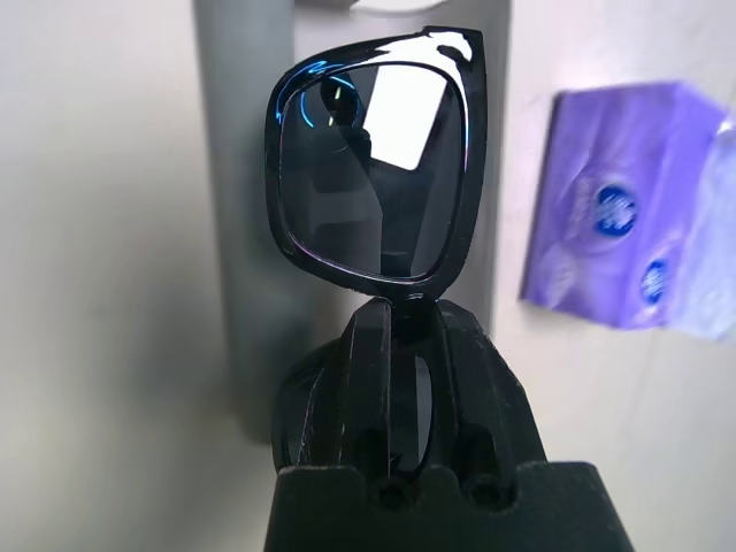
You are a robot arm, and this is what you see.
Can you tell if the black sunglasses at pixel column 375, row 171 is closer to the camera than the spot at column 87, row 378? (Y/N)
Y

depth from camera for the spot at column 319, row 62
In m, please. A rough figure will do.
0.10 metres

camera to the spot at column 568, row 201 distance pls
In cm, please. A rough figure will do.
24 centimetres

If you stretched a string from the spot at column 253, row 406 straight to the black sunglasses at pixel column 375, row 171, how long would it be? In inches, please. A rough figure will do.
4 inches

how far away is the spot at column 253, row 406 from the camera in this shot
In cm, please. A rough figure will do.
18 centimetres

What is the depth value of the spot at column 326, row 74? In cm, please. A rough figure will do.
10 centimetres

